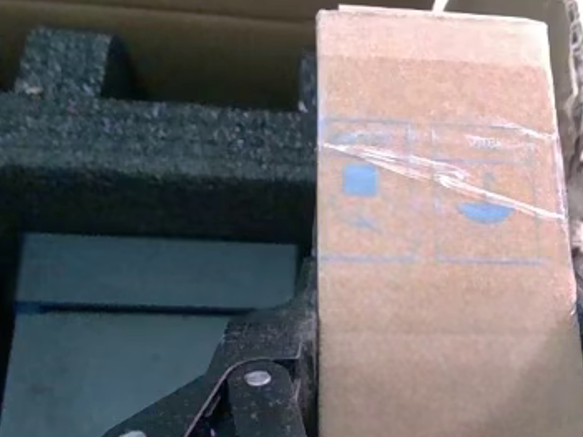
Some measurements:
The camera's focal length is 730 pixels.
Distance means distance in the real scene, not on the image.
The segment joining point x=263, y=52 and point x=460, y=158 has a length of 26.0 cm.
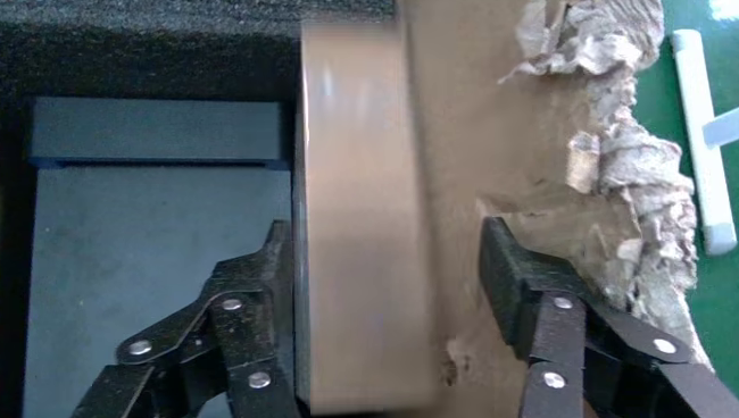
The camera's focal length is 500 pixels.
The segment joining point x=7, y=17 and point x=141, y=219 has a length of 12.8 cm.
